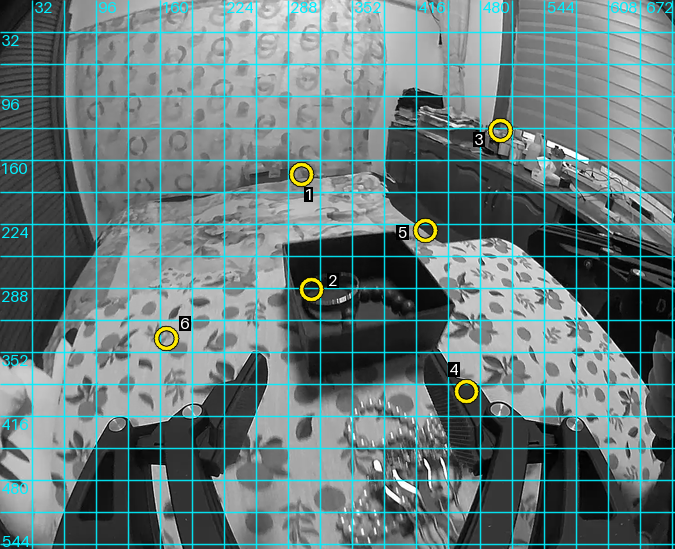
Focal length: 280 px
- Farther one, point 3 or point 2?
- point 3
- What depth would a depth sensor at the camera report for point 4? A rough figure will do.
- 3 inches
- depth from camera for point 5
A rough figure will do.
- 42 inches
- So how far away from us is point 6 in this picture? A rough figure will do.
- 10 inches
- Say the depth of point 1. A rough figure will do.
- 81 inches
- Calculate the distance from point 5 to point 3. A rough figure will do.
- 48 inches
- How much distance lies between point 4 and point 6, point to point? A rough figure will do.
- 11 inches
